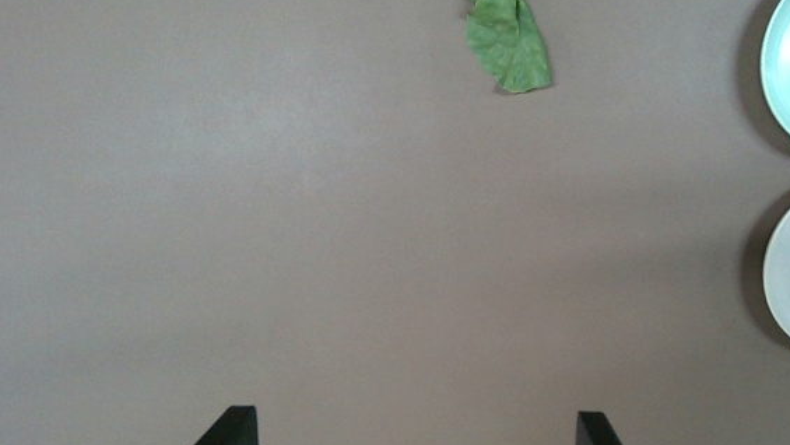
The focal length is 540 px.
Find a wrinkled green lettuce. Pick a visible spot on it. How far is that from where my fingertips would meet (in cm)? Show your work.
Where the fingertips would meet: at (417, 437), depth: about 16.4 cm
Wrinkled green lettuce: at (505, 41), depth: about 54.5 cm
Ahead = object depth - fingertip depth = 54.5 - 16.4 = 38.1 cm
Right of the fingertips: about 6.4 cm
Down from the fingertips: about -25.5 cm
Distance = sqrt(ahead^2 + right^2 + down^2) = sqrt(38.1^2 + 6.4^2 + (-25.5)^2) = 46.3 cm
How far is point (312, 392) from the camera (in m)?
0.62
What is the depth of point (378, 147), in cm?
57.2
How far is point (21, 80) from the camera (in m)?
0.57
